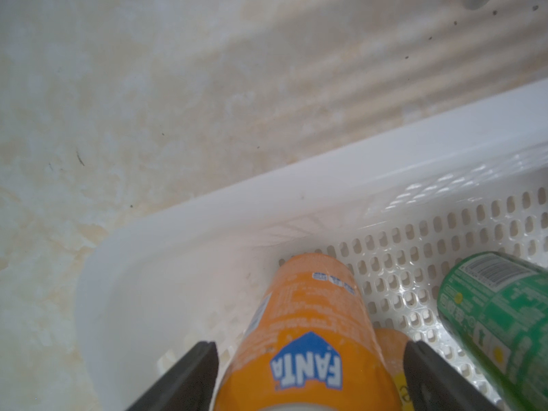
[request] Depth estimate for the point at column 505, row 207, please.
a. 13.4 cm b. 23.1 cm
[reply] a
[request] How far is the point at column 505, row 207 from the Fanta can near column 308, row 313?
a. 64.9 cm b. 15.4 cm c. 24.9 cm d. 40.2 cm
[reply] b
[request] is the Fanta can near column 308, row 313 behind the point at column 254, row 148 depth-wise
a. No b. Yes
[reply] a
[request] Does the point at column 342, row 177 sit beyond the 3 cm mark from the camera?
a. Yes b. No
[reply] a
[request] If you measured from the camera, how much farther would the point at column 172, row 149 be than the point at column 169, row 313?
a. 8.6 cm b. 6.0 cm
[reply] a
